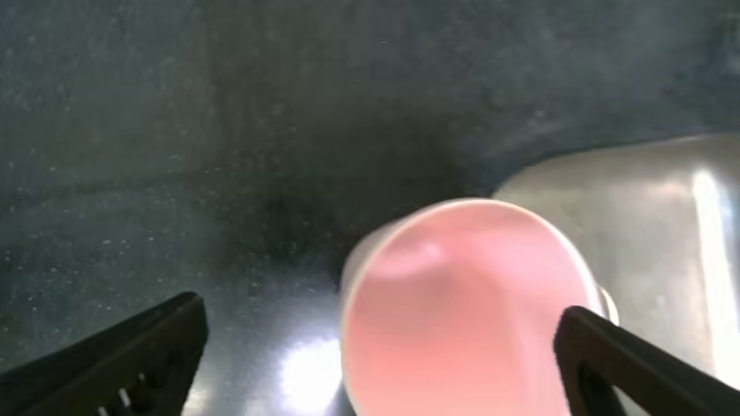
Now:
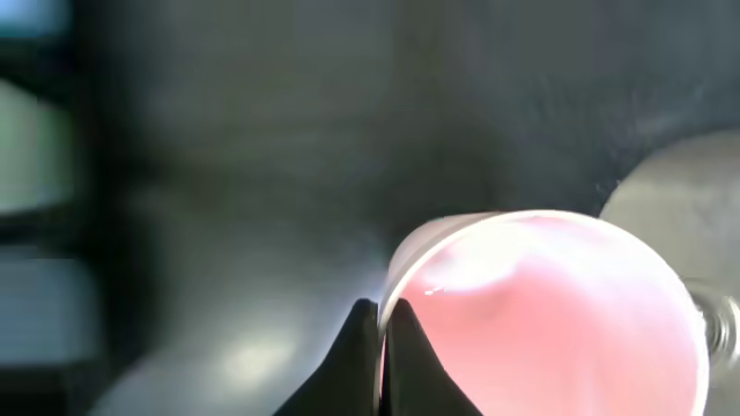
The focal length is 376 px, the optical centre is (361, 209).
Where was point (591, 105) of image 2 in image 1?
[441, 106]
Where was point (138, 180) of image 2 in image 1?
out of view
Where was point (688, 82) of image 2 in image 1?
[537, 74]
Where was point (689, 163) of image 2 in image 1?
[548, 162]
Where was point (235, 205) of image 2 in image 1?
out of view
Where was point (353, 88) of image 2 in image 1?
[131, 106]
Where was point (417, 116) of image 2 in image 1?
[228, 136]
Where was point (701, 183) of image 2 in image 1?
[561, 182]
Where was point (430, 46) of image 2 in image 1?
[235, 45]
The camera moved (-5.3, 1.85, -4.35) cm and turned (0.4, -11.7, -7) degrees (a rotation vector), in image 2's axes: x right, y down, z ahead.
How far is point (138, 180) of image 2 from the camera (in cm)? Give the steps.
Same point in image 1: out of view, so can't triangulate
Estimated depth: about 21.3 cm
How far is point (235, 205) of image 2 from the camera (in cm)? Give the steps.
Same point in image 1: out of view, so can't triangulate
Estimated depth: about 21.4 cm
